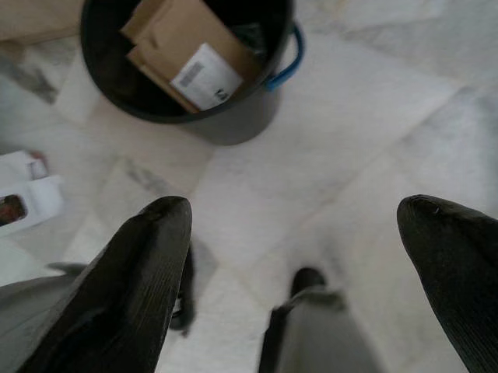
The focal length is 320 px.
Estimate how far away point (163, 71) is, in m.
0.526
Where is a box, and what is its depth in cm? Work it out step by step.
Pixel: (189, 54)
Edges: (155, 83), (219, 19)
Span in pixels = sqrt((219 - 155)^2 + (83 - 19)^2) = 91 px
Physical span ≈ 15.0 cm
Depth = focal length * physical span / span in pixels = 320 * 15.0 / 91 = 52.7 cm
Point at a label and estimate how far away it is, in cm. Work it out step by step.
Pixel: (206, 81)
Edges: (189, 100), (225, 60)
Span in pixels = sqrt((225 - 189)^2 + (100 - 60)^2) = 54 px
Physical span ≈ 9.4 cm
Depth = focal length * physical span / span in pixels = 320 * 9.4 / 54 = 55.7 cm
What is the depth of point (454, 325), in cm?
7.5
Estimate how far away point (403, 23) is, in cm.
62.6
